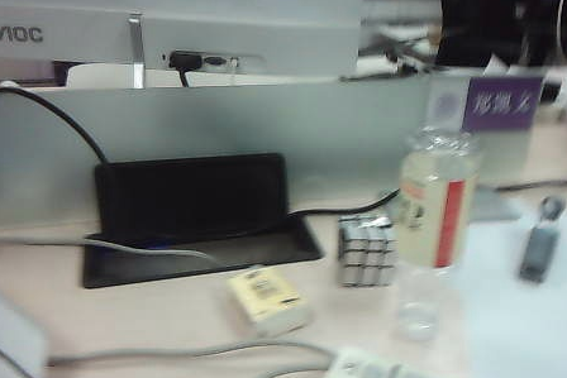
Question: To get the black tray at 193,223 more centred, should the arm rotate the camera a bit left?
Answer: yes

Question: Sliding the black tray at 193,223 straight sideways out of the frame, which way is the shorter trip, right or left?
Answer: left

